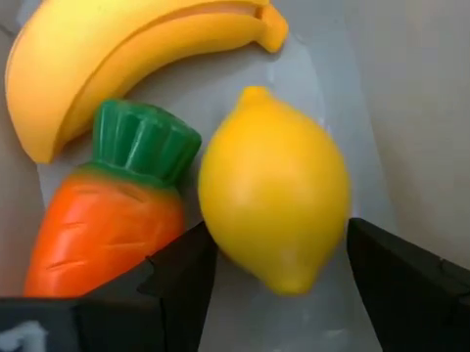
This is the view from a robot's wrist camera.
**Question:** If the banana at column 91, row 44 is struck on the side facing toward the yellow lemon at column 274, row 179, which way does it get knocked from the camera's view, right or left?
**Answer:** Left

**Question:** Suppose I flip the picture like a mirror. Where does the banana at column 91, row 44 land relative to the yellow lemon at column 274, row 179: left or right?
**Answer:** Right

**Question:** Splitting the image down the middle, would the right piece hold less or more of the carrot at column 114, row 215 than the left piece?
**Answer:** Less

